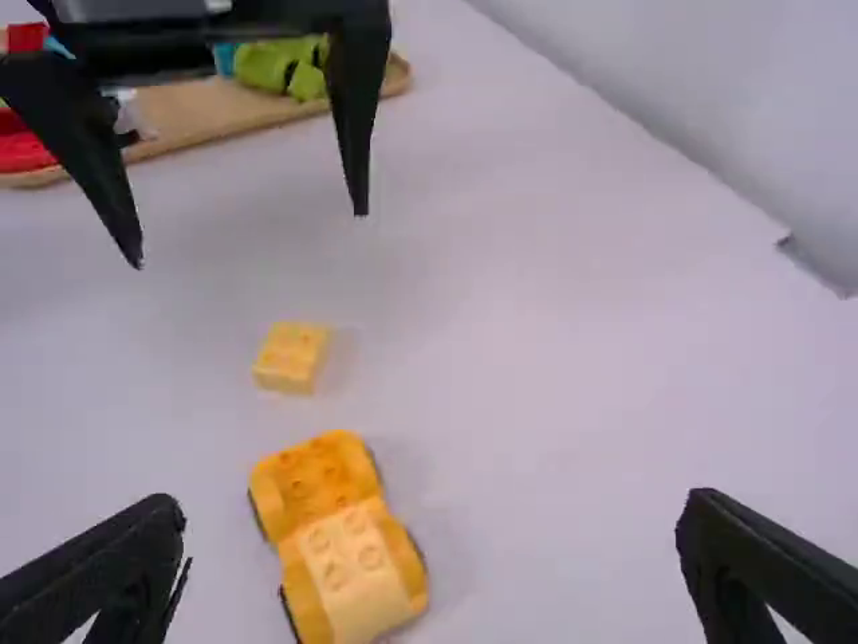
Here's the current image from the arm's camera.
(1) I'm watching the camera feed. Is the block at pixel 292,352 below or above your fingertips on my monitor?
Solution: In the photo, the block at pixel 292,352 is above the fingertips.
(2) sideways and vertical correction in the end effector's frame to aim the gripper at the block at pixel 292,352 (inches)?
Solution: Move 3 in to the left and 3 in down.
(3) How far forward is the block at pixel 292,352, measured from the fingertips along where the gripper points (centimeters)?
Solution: Close to 19 cm.
